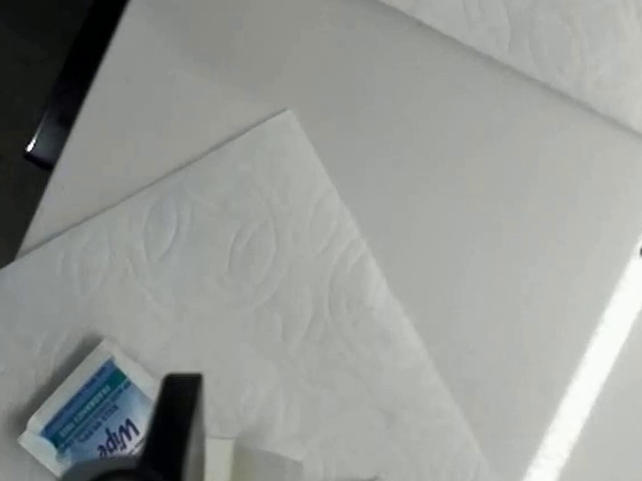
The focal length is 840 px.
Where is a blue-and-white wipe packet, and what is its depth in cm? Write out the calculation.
Pixel: (87, 424)
Opposite edges: (51, 470), (144, 370)
Span in pixels = √((144 - 51)² + (470 - 370)²) = 137 px
True span ≈ 4.8 cm
Depth = focal length × true span / span in pixels = 840 × 4.8 / 137 = 29.4 cm
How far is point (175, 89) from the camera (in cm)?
29.1
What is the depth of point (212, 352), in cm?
30.0
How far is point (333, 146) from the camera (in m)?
0.297
